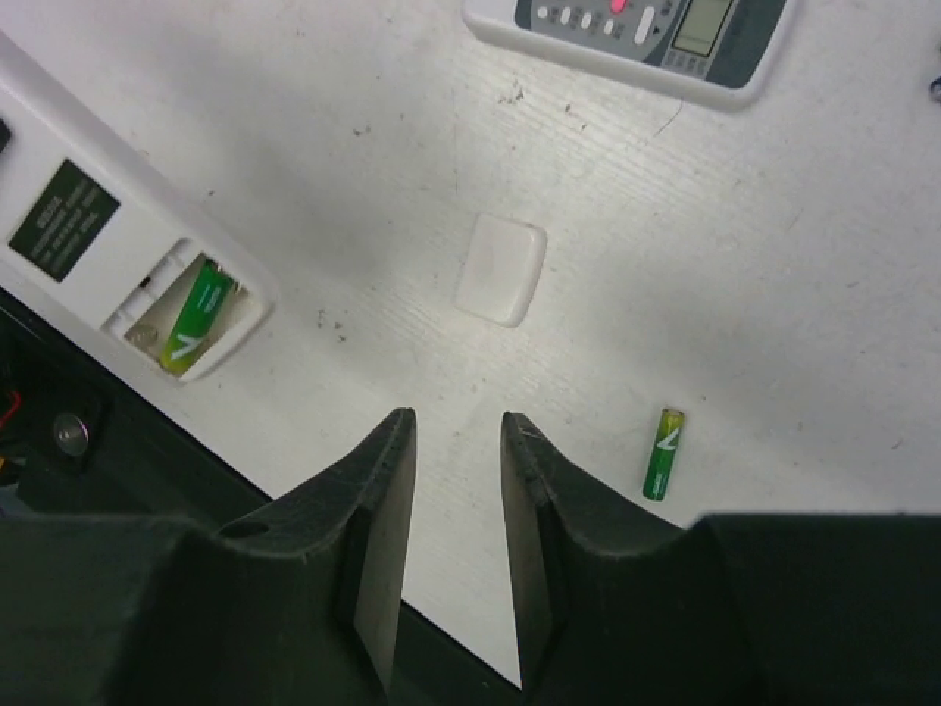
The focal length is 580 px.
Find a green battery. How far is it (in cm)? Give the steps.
Location: (671, 419)
Edge pixels: (651, 499), (674, 411)
Apparent span = √((674 - 651)² + (499 - 411)²) = 91 px
True span ≈ 4.4 cm
Depth = focal length × true span / apparent span = 580 × 4.4 / 91 = 28.0 cm
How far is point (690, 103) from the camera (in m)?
0.247
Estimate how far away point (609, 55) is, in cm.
23.8
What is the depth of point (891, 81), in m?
0.224
